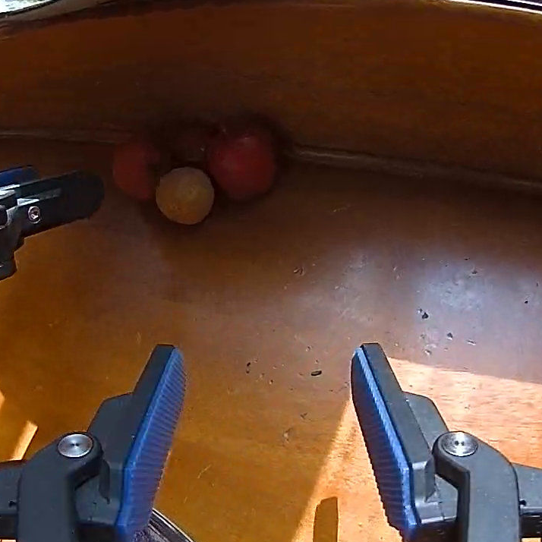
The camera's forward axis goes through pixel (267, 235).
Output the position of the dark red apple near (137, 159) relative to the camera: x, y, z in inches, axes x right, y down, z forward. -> (-2.4, -1.4, 8.3)
